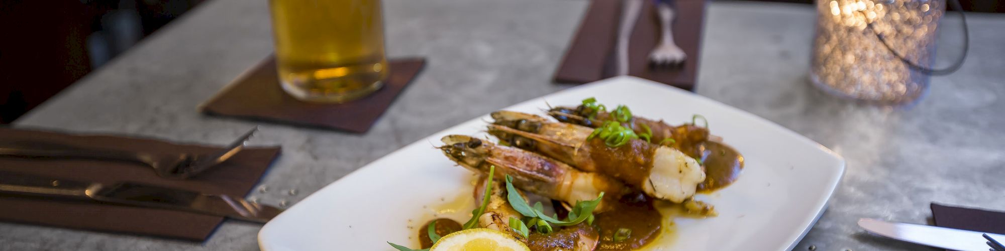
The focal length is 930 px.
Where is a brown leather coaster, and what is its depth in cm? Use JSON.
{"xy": [293, 110], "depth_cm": 62.3}
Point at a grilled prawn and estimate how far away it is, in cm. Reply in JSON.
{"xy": [601, 156], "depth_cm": 48.9}
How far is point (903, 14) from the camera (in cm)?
57.4
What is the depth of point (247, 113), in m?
0.62
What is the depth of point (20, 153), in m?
0.54
